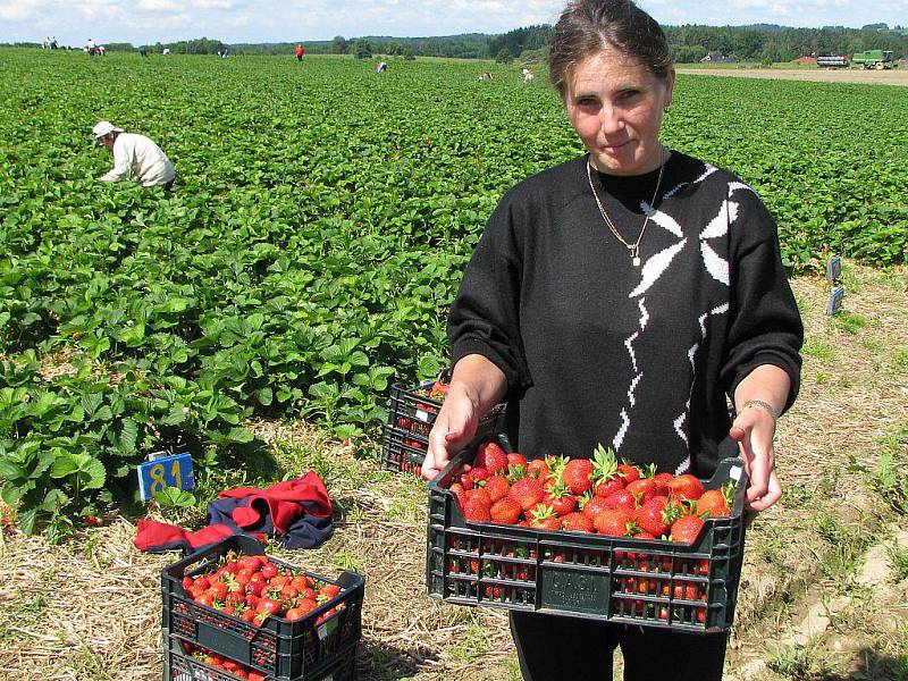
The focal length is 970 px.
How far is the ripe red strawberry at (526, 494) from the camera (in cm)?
213.3
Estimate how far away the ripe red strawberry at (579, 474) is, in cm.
216.8
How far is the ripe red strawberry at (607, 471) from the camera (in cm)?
214.8
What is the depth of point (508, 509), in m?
2.08
